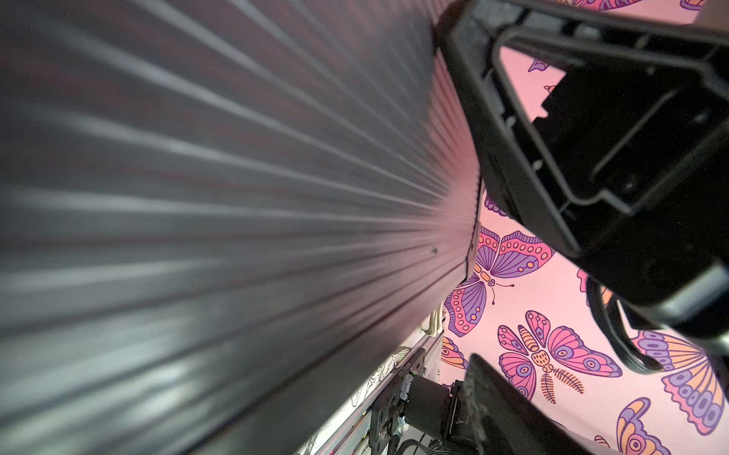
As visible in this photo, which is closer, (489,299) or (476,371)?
(476,371)

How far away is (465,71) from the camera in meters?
0.069

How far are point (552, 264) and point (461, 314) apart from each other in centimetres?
22.4

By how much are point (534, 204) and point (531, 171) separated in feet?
0.036

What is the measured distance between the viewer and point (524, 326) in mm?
577

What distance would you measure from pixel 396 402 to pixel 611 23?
1.343ft

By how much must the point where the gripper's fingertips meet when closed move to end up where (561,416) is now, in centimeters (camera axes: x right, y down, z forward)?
(45.1, 34.2, 45.4)

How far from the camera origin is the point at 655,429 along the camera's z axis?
0.484m

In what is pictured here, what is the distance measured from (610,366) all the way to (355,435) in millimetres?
564

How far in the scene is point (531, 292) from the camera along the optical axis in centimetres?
56.9

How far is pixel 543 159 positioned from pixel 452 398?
0.381 m

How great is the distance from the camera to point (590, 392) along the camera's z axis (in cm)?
52.4

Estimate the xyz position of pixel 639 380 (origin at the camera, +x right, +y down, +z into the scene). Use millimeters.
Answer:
(551, 283, 490)

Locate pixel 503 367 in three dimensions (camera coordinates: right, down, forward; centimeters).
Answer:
(35.5, 32.0, 60.0)

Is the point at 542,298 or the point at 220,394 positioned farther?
the point at 542,298

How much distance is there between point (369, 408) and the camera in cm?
30.7

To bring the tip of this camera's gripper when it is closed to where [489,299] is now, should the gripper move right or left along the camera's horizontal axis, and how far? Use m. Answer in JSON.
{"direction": "right", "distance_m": 0.328}

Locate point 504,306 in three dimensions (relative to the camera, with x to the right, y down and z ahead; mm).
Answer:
(355, 183, 595)

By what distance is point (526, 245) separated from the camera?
0.570 meters

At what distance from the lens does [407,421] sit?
0.358 metres

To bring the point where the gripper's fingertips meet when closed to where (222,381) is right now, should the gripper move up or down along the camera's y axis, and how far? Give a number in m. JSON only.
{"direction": "up", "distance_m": 0.028}

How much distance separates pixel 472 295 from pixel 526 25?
2.144ft

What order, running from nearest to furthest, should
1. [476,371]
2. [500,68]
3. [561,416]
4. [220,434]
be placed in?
[220,434] < [500,68] < [476,371] < [561,416]

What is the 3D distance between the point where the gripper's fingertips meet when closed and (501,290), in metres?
0.619

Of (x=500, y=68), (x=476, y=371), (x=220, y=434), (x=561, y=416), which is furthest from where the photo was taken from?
(x=561, y=416)

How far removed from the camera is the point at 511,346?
59.1 centimetres

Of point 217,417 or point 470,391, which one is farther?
point 470,391
